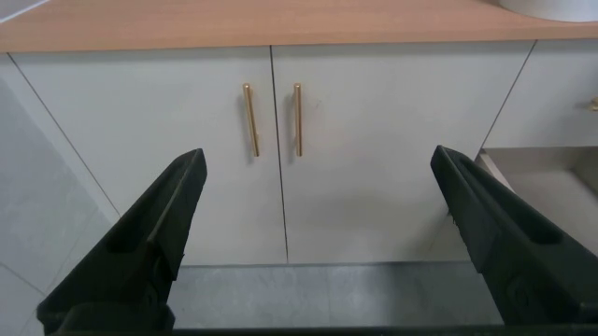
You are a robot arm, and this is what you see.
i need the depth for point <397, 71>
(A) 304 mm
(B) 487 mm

(B) 487 mm

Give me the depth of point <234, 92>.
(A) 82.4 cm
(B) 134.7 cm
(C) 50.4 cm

(C) 50.4 cm

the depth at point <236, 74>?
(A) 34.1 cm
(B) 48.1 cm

(B) 48.1 cm

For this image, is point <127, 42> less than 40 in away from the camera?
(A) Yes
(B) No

(A) Yes

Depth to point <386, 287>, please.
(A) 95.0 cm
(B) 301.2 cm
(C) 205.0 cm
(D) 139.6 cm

(A) 95.0 cm

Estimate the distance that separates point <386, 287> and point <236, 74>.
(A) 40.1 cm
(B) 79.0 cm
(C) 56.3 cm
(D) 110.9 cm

(B) 79.0 cm

